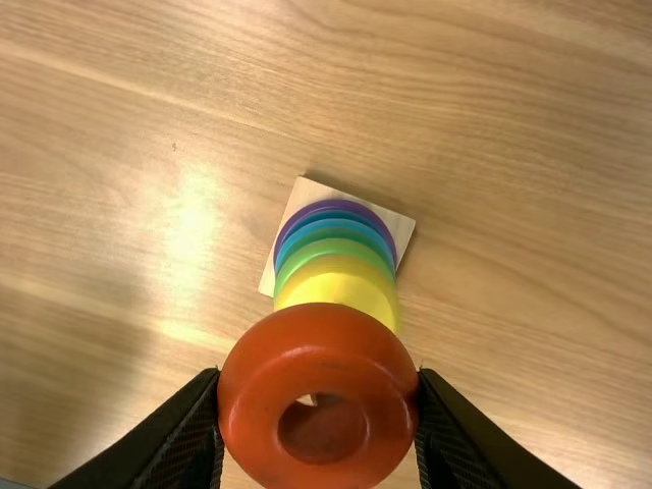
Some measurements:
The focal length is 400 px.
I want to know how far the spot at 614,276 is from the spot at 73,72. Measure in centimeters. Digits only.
40.3
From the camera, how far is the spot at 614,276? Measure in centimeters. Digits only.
28.0
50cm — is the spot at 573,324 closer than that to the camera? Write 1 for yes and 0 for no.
1
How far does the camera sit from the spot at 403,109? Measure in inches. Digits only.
10.3
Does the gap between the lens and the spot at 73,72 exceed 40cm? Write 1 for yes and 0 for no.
0
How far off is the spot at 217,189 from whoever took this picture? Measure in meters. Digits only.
0.278
